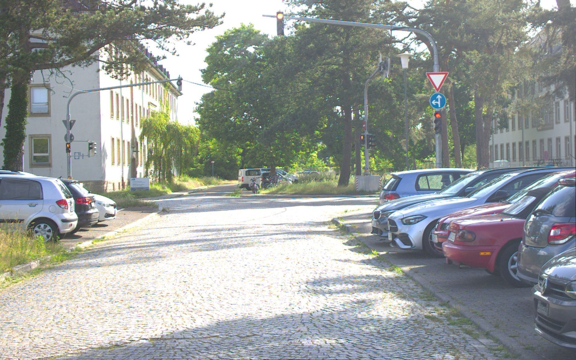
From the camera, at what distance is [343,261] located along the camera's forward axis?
1719 centimetres

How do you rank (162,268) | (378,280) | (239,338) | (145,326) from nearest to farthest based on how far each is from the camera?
(239,338) < (145,326) < (378,280) < (162,268)

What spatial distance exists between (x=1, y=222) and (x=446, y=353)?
495 inches

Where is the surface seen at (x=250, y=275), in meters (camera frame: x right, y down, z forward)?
(-0.50, 1.41, 14.67)

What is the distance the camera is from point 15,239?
19634mm

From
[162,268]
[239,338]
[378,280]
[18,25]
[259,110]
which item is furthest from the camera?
[259,110]

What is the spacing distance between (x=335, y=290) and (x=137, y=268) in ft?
13.8

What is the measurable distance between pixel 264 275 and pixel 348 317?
399cm

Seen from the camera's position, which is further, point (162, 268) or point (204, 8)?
point (204, 8)

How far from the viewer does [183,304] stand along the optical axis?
11568mm

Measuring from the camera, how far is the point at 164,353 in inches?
333

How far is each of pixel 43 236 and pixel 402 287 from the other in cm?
882

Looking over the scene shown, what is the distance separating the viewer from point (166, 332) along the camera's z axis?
382 inches

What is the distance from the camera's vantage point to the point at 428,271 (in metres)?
15.4

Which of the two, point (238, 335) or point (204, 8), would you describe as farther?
point (204, 8)

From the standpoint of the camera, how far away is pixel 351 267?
52.8ft

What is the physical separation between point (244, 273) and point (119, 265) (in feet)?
9.66

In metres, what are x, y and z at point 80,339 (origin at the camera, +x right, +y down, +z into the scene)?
(-1.87, 1.47, 9.35)

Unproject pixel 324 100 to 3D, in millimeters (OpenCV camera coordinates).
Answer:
(2360, -4656, 63084)

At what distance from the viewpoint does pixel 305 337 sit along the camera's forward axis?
9.43 meters

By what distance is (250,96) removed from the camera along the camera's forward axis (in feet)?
254

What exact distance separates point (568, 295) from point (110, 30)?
3393 centimetres

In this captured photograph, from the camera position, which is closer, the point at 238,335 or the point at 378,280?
the point at 238,335
